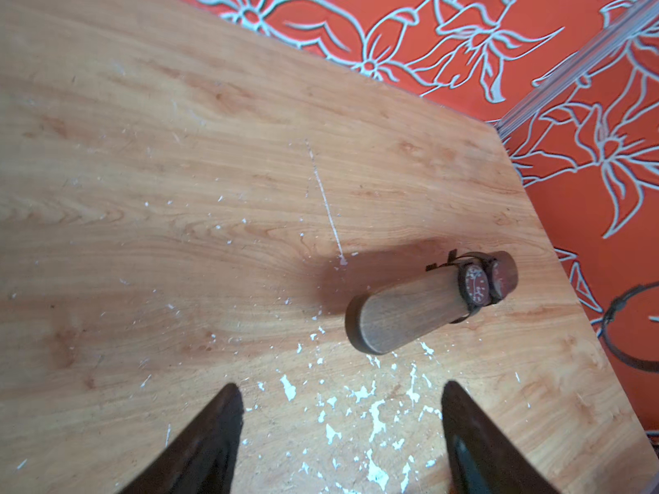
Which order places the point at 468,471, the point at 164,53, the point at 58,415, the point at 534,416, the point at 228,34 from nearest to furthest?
the point at 468,471 → the point at 58,415 → the point at 164,53 → the point at 534,416 → the point at 228,34

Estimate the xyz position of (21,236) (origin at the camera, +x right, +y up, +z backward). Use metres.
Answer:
(-0.229, 0.008, -0.215)

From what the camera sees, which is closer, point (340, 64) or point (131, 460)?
point (131, 460)

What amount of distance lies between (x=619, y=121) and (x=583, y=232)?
0.230m

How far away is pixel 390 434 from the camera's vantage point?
276 millimetres

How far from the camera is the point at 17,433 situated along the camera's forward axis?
178 millimetres

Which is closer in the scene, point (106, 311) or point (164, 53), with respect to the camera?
point (106, 311)

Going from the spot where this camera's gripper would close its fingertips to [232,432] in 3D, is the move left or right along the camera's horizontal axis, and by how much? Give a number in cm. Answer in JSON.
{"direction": "left", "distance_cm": 3.4}

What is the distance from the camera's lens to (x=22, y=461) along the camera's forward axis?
17.5 cm

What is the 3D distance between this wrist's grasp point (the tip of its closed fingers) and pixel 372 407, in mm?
212

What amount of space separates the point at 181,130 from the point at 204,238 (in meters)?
0.126

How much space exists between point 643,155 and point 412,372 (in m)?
0.657

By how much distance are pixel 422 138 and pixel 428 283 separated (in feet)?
1.217

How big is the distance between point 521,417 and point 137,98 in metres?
0.584

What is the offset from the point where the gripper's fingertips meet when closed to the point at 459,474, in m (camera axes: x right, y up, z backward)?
(0.035, -0.016, 0.014)

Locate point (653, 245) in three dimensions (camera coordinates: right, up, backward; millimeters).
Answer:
(636, 3, -518)

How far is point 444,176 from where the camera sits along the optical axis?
0.513 metres

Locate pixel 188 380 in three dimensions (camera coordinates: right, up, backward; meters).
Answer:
(-0.110, -0.098, -0.224)

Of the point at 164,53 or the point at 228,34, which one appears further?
the point at 228,34

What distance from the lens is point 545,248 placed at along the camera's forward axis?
0.577m

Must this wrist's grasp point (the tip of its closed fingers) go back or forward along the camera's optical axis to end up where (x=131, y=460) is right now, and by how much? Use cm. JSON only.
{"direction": "forward", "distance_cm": 9.7}

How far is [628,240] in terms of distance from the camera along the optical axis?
0.551 meters

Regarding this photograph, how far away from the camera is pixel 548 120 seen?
684 mm

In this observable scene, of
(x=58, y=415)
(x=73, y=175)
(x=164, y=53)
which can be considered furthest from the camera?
(x=164, y=53)

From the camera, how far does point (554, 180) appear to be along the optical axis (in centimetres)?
67.0

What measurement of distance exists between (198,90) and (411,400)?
0.420 m

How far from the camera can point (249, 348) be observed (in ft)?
0.827
